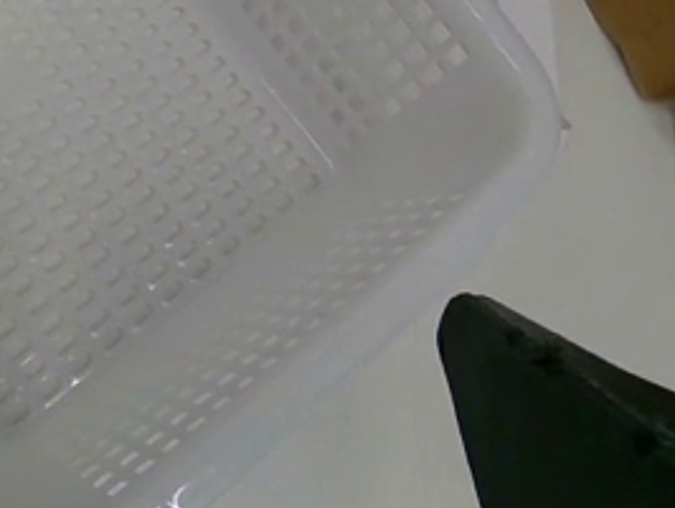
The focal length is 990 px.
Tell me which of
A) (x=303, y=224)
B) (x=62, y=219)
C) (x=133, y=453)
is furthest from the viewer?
(x=303, y=224)

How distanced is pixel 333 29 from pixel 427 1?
0.153 ft

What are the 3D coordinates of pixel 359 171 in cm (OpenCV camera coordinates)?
(0.8, -3.5, 42.6)

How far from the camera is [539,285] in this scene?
47.3 cm

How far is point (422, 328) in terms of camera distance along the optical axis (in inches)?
17.52

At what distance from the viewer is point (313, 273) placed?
0.367 meters

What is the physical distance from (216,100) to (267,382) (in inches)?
6.35

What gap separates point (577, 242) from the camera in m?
0.486

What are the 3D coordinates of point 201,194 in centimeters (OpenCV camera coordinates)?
(-5.8, -2.5, 41.5)

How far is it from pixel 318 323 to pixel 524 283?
0.558 feet

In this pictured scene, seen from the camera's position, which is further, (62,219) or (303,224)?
(303,224)

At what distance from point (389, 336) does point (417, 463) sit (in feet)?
0.396

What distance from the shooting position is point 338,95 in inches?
16.50

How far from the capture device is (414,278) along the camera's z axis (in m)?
0.334

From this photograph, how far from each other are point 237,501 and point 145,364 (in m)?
0.070

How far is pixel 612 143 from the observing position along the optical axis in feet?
1.664

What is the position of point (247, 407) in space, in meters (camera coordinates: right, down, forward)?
(-0.028, 0.046, 0.303)

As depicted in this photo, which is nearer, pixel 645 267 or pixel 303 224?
pixel 303 224

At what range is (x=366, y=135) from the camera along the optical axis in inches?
16.51

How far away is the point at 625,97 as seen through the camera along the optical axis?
51.7 cm

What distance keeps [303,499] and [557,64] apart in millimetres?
247

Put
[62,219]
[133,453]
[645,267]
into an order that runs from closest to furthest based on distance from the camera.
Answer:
[133,453] → [62,219] → [645,267]
